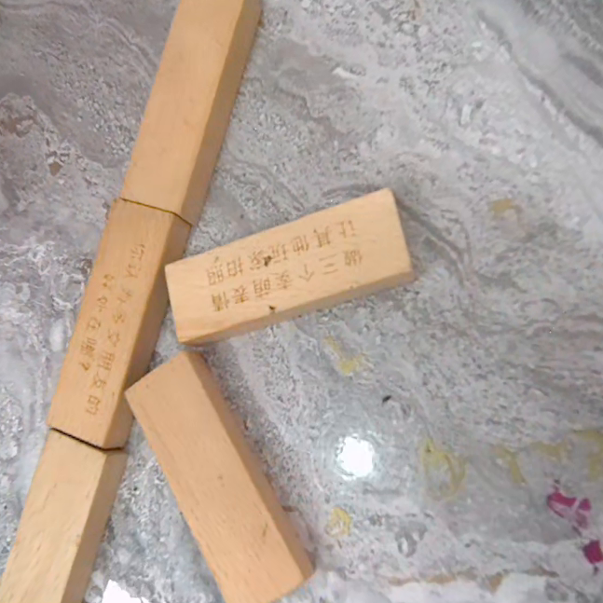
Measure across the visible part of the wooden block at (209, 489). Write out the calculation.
Actual span ≈ 2.8 cm
Edge pixels: (179, 504), (260, 464)
Span in the image = sqrt((260 - 179)^2 + (504 - 464)^2) = 90 px
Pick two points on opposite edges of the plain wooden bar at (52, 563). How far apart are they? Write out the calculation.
Actual span ≈ 2.8 cm
Edge pixels: (11, 550), (90, 575)
Span in the image = sqrt((90 - 11)^2 + (575 - 550)^2) = 83 px
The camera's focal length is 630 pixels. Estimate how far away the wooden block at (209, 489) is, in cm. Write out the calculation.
Distance from the camera = focal length * actual span / span in the image = 630 * 2.8 / 90 = 19.6 cm
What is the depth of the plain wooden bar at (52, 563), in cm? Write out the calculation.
Distance from the camera = focal length * actual span / span in the image = 630 * 2.8 / 83 = 21.3 cm
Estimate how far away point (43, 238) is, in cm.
23.6
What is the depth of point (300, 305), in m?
0.19
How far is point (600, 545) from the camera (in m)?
0.17
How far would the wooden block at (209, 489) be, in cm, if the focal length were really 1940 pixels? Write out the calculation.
Distance from the camera = focal length * actual span / span in the image = 1940 * 2.8 / 90 = 60.4 cm
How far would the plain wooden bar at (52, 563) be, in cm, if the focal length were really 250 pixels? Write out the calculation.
Distance from the camera = focal length * actual span / span in the image = 250 * 2.8 / 83 = 8.4 cm
